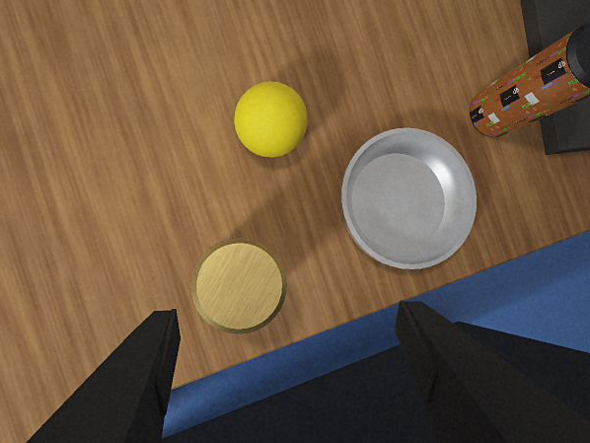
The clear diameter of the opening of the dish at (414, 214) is 5.0 inches.
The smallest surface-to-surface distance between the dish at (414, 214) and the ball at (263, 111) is 2.0 inches.
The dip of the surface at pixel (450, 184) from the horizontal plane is 47°.
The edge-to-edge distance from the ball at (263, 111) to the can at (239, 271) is 3.3 inches.
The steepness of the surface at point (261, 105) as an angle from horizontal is 21°.
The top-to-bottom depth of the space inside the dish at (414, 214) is 1.0 inches.
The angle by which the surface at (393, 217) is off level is 0°.
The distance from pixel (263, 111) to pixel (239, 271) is 5.7 inches.
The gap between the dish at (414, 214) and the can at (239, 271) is 3.3 inches.
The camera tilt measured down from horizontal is 78°.
